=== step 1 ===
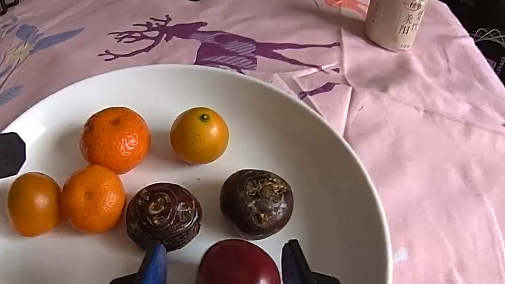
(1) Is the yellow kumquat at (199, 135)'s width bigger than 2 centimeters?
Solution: yes
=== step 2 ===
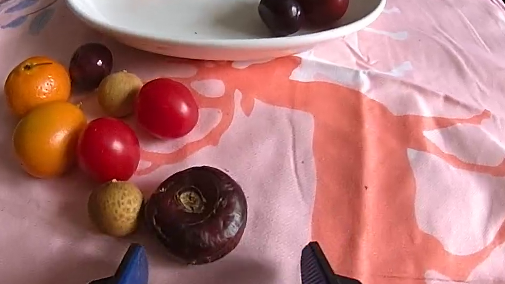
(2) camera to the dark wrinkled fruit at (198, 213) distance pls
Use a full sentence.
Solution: The picture puts the dark wrinkled fruit at (198, 213) at a depth of 12.4 centimeters.
